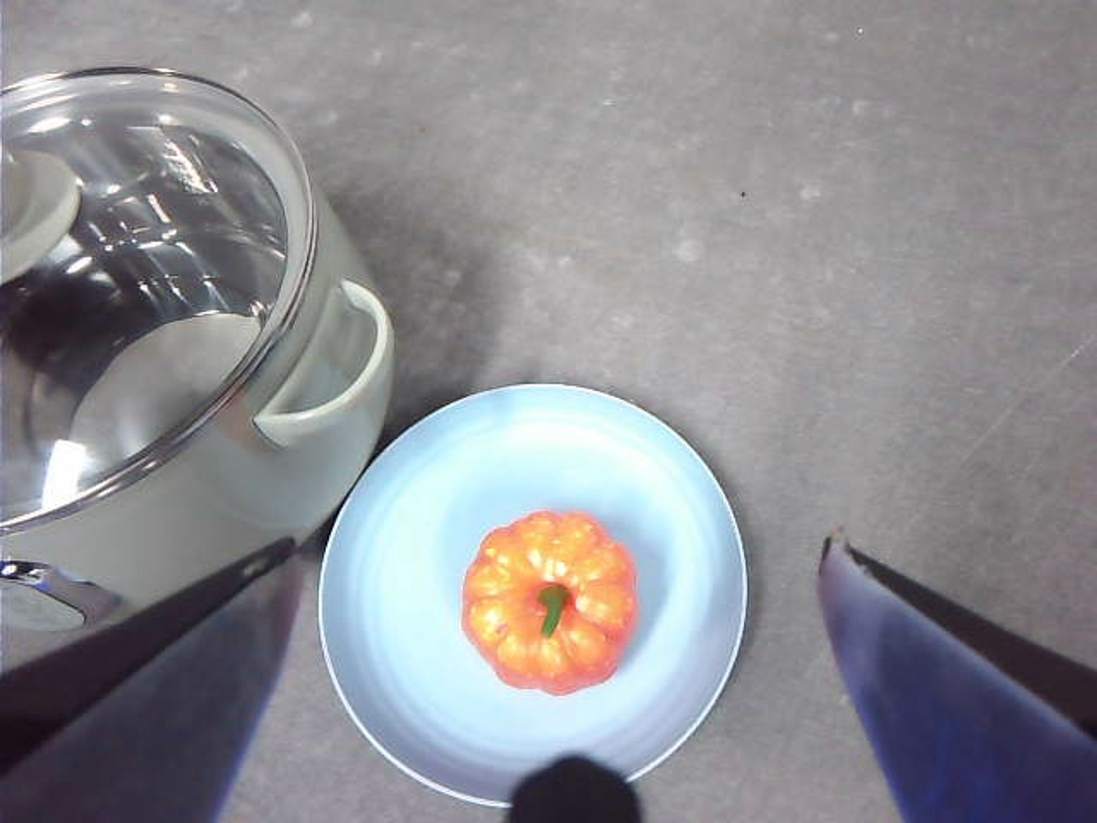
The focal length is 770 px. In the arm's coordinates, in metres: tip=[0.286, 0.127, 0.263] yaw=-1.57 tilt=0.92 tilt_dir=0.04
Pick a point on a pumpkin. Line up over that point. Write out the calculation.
Pumpkin: pixel (551, 600)
Spot straight below the gripper: (582, 758)
Error right in the image ≈ -0.012 m
Error up in the image ≈ 0.052 m
Image right, in the arm's axes = (cos(yaw), sin(yaw)) = (cos(-1.57), sin(-1.57)) = (0.001, -1.000)
Image up, in the arm's axes = (-sin(yaw), cos(yaw)) = (1.000, 0.001)
Move = error right · image right + error up · image up = -0.012 · (0.001, -1.000) + 0.052 · (1.000, 0.001) = (0.052, 0.012) m
Goal = tip + move = (0.286, 0.127) + (0.052, 0.012) = (0.338, 0.139) m
Length of the move = √(0.052² + 0.012²) = 0.053 m
Lined up before moving (within 0.02 m)? 0.053 ≥ 0.02, so no
